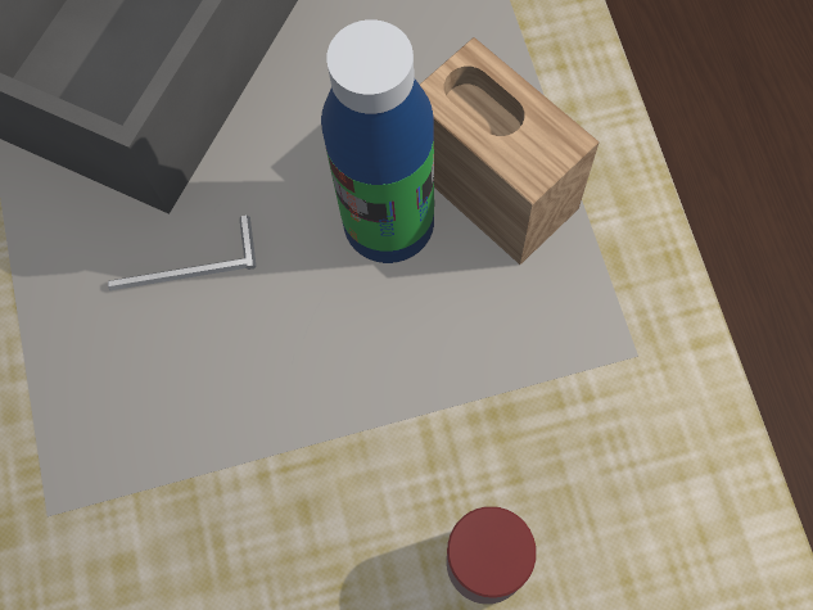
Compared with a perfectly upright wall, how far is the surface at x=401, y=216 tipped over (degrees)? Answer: 0 deg
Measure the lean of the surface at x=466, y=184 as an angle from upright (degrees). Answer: 0 deg
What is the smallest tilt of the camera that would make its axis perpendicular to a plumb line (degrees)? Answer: 71 deg
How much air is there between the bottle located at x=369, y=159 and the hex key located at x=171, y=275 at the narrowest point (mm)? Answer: 43 millimeters
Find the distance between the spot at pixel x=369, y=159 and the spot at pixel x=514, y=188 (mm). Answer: 67 millimeters
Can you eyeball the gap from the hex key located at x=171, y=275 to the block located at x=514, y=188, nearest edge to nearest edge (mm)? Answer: 81 millimeters
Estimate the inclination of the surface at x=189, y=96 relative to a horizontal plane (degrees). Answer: 90 deg
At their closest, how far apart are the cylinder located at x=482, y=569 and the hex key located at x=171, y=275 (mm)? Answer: 153 millimeters
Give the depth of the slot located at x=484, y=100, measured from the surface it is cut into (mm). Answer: 14 millimeters
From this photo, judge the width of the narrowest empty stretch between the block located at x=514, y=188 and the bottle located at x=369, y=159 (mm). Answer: 6 millimeters
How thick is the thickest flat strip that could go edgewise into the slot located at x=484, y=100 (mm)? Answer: 20 millimeters
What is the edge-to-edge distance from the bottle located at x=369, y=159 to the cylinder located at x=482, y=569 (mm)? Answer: 125 millimeters
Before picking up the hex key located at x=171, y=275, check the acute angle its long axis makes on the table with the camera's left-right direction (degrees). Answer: 9 deg
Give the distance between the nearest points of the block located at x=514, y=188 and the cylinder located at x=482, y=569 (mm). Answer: 119 millimeters
